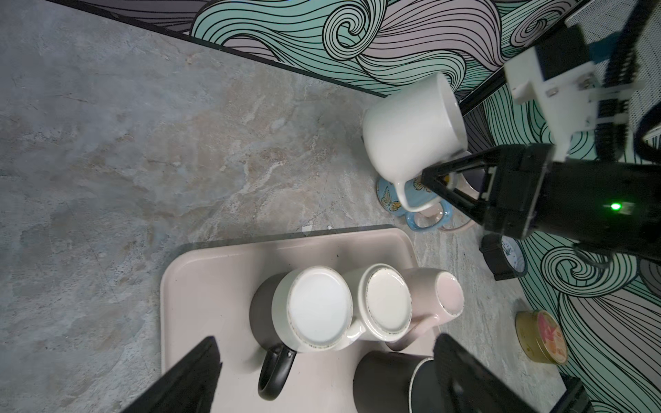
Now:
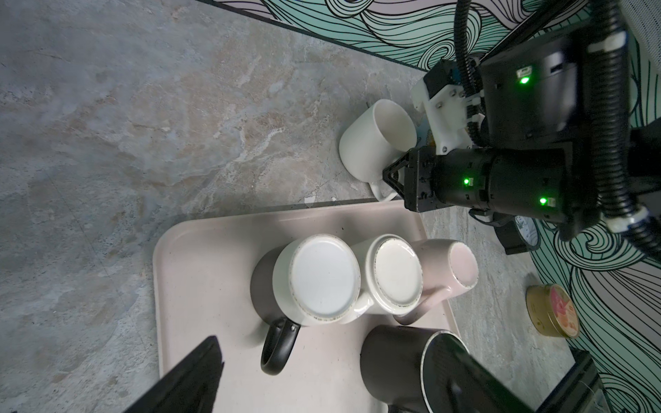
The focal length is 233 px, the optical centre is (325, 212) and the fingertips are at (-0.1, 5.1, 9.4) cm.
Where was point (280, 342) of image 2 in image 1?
[277, 368]
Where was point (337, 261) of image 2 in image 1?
[331, 291]
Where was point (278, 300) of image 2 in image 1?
[276, 327]
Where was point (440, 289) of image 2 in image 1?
[428, 317]
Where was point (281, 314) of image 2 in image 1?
[278, 340]
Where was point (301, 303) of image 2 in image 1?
[297, 331]
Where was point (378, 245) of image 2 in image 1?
[370, 274]
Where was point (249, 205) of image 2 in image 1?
[250, 234]
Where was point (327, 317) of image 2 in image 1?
[322, 345]
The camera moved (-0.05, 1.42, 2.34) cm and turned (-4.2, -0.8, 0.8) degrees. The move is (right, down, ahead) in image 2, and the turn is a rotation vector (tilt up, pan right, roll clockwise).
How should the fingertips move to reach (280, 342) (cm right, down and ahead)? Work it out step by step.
Match in image 1: (277, 368)
Lens distortion: small
Corrected for the turn = (277, 368) rotated by (4.2, 0.8, -0.8) degrees = (284, 345)
Disparity in x = 284 - 280 = 4 px, too small to triangulate
Estimated depth: about 19.8 cm
Right of the camera: about -3.9 cm
Down from the camera: about 10.3 cm
From the fingertips = (right, down, depth) - fingertips = (-3.9, 10.3, 19.8) - (-0.1, 5.1, 9.4) = (-3.8, 5.2, 10.4) cm
Would closing now pinch that exact spot? no
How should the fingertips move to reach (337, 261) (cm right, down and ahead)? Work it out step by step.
Match in image 1: (331, 291)
Lens distortion: small, but non-square pixels can throw off triangulation
Estimated depth: about 20.1 cm
Right of the camera: about 1.0 cm
Down from the camera: about 4.0 cm
From the fingertips = (right, down, depth) - fingertips = (1.0, 4.0, 20.1) - (-0.1, 5.1, 9.4) = (1.1, -1.1, 10.7) cm
Would closing now pinch that exact spot? no
